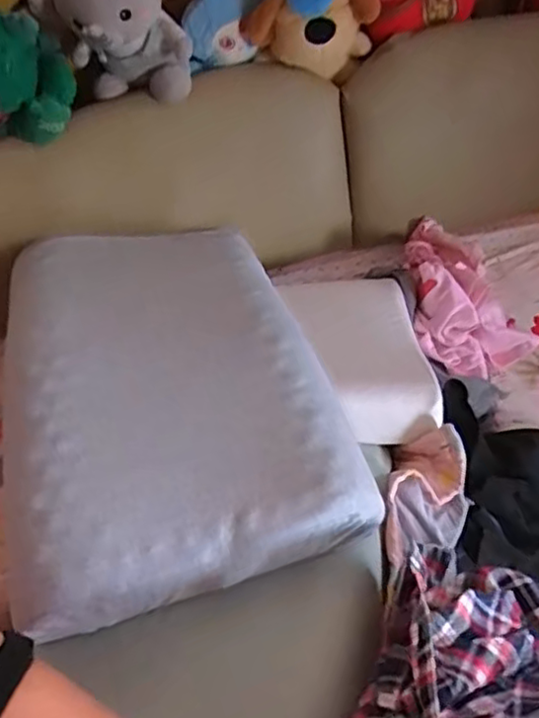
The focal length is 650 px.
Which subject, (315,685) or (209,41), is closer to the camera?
(315,685)

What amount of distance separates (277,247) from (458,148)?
0.363m

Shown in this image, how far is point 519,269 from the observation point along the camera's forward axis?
3.769ft

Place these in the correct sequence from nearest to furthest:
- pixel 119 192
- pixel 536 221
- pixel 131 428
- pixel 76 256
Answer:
pixel 131 428
pixel 76 256
pixel 119 192
pixel 536 221

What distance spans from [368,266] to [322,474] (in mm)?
604

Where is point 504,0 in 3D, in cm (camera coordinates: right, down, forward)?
(38.2, -58.2, 105.3)

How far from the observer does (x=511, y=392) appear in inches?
40.74

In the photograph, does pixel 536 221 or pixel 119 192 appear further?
pixel 536 221

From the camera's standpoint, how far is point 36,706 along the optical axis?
0.376 meters

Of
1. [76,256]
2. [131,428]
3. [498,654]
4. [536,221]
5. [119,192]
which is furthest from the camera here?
[536,221]

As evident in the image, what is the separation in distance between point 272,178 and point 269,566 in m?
0.652

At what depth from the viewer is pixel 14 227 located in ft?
3.350

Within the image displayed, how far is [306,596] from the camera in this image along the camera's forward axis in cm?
68.5

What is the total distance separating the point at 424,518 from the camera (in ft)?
2.486

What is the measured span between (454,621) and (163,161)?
0.741m

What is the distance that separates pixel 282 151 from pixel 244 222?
14.6 centimetres

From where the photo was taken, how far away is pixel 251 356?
2.400 ft

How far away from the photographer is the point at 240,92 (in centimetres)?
96.0

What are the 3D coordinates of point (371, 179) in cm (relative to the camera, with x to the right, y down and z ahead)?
(17.9, -31.5, 114.0)

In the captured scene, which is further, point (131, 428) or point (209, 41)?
point (209, 41)

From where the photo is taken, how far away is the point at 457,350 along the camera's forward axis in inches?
39.68

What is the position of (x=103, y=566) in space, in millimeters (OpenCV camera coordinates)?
(-153, 190, 602)

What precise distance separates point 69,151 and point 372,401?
558 millimetres
